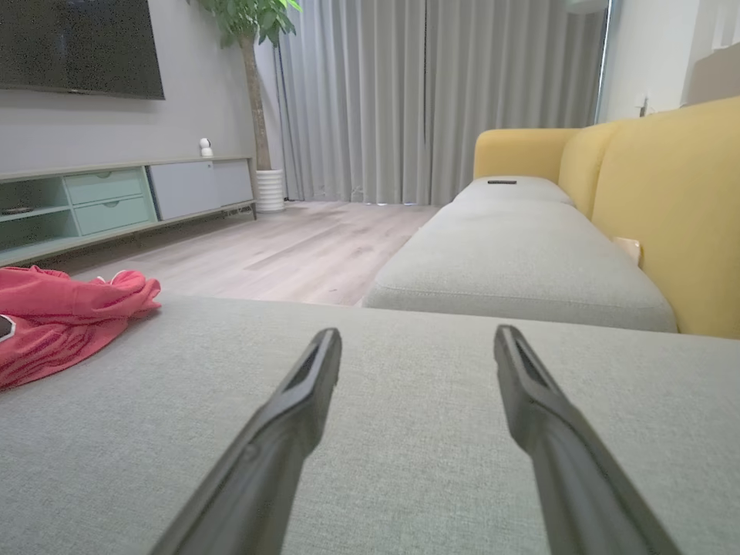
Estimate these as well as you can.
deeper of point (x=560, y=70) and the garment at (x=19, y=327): Point (x=560, y=70).
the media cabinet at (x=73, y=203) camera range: 6.6 feet.
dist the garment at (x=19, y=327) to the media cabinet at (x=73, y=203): 6.6 feet.
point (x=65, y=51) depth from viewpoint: 7.2 feet.
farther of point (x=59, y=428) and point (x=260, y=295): Point (x=260, y=295).
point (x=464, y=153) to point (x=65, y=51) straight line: 9.6 feet.
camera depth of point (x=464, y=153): 12.1 feet.
